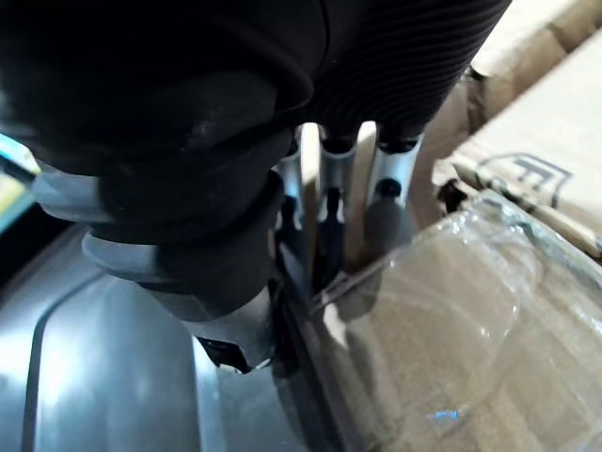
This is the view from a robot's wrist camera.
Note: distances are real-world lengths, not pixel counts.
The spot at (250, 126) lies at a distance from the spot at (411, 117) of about 5.7 cm.
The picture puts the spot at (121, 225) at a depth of 6.5 cm.
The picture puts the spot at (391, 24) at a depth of 6.0 cm.
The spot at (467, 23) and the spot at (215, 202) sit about 6.9 cm from each other.
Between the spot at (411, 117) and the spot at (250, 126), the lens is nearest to the spot at (250, 126).
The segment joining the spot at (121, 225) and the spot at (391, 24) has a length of 7.4 cm.
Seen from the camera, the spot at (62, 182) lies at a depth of 6.0 cm.
